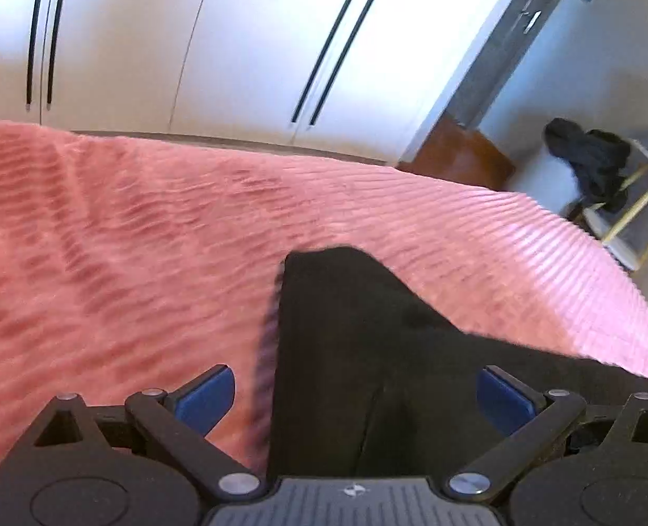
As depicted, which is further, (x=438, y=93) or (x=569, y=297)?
(x=438, y=93)

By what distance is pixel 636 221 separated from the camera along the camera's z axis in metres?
1.51

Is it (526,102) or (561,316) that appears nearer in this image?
(561,316)

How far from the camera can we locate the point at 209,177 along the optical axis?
365 millimetres

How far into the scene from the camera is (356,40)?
109.9 cm

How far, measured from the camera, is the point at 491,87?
2.33 meters

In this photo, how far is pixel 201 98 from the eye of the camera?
1.11 m

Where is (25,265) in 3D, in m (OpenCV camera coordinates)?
(-0.218, -0.001, 0.228)

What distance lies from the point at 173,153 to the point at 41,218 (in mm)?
157

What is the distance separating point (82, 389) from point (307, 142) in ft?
4.12

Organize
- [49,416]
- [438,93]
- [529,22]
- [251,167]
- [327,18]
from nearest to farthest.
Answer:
1. [49,416]
2. [251,167]
3. [327,18]
4. [438,93]
5. [529,22]

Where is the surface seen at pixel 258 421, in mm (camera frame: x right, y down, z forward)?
(-36, 83, 197)

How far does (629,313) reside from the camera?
1.609ft

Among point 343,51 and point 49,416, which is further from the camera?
point 343,51

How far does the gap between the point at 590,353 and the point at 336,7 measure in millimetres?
1099

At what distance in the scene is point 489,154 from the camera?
2.25m

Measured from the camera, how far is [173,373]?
8.75 inches

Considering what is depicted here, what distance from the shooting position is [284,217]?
0.35 m

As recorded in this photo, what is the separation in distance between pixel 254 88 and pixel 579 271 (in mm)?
1036

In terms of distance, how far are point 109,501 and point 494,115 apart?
108.80 inches

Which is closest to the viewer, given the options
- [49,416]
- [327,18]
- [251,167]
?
[49,416]

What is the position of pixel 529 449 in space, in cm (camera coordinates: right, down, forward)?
(4.1, 3.8, 6.6)

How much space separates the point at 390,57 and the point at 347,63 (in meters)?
0.15
